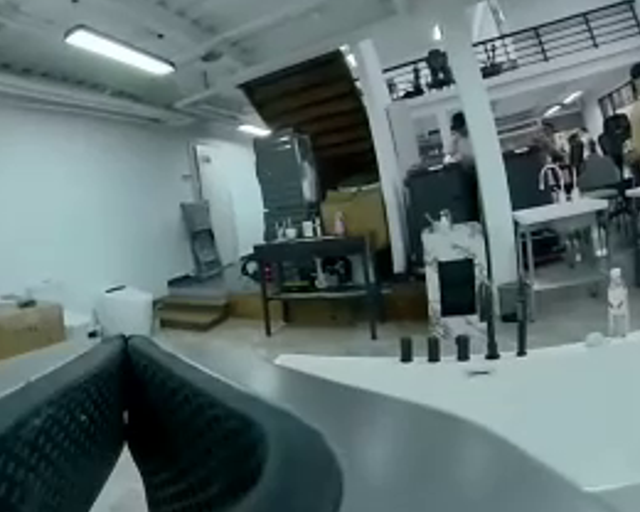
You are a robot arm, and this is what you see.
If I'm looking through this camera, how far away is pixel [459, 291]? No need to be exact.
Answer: Pixel [459, 291] sits about 313 centimetres away.
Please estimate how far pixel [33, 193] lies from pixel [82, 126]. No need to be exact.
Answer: Roughly 105 centimetres in a straight line.
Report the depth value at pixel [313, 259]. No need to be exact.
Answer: Its depth is about 385 centimetres.
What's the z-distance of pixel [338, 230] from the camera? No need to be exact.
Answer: It's about 370 centimetres away.
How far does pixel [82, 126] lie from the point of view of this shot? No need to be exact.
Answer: 327 centimetres.
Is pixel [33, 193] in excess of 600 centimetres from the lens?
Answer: no
